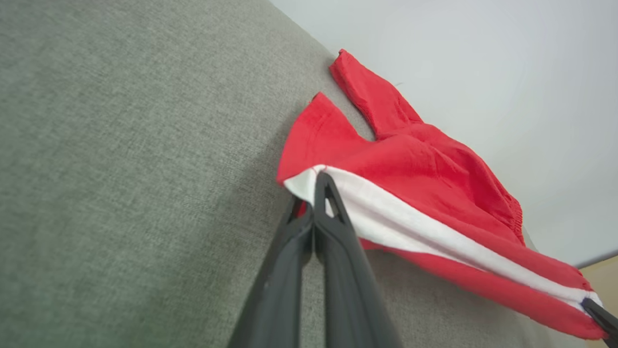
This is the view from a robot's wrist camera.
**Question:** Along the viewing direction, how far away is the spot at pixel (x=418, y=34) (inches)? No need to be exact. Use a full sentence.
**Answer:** The spot at pixel (x=418, y=34) lies at roughly 21 inches from the camera.

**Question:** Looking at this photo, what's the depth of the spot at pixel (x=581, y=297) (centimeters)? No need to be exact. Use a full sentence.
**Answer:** In camera coordinates, the spot at pixel (x=581, y=297) has a depth of 22 centimeters.

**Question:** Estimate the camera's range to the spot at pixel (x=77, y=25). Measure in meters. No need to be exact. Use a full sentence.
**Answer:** The distance between the lens and the spot at pixel (x=77, y=25) is 0.12 meters.

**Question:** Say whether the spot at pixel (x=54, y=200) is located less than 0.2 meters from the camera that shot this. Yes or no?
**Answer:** yes

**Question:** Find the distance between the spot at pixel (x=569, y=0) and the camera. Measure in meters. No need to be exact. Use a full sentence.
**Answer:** The range from the camera to the spot at pixel (x=569, y=0) is 0.46 meters.

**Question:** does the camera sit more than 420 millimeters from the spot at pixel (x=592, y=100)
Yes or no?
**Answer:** yes

